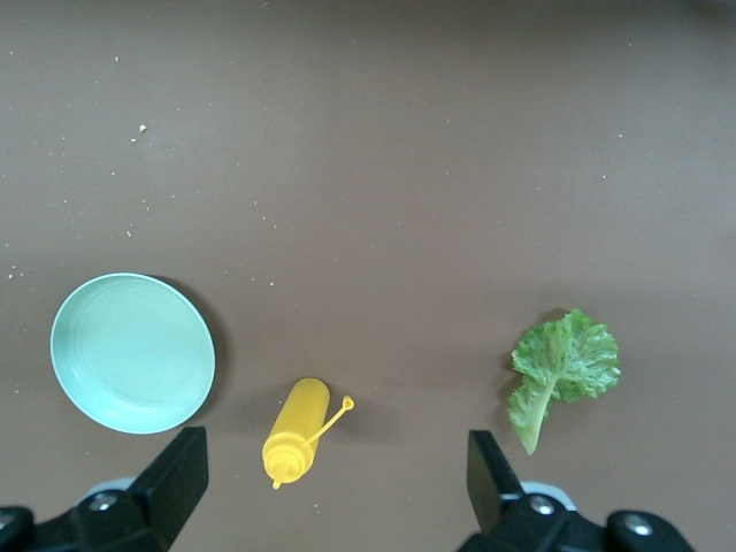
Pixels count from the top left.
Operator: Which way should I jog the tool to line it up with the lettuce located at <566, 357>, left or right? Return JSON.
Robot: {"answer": "right"}
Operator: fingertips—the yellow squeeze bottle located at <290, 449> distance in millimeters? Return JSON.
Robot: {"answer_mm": 262}
